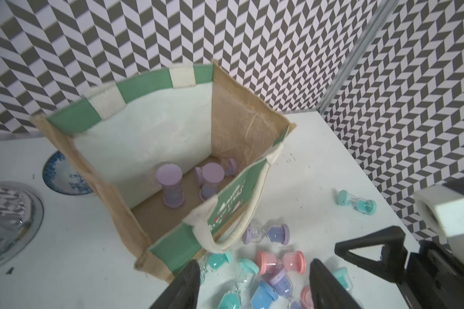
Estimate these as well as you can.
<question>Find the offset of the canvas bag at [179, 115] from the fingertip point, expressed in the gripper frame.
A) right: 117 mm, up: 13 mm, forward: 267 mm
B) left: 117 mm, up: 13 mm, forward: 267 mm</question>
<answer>B</answer>
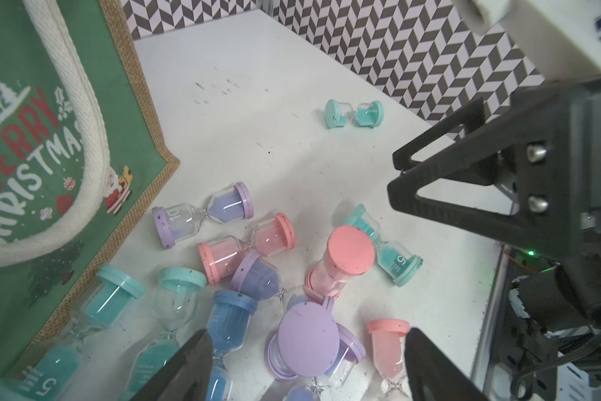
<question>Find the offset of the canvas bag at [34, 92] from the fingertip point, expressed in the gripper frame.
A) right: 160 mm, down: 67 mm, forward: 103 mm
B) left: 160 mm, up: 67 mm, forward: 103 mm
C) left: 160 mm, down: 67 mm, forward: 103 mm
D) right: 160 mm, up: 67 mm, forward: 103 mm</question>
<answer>B</answer>
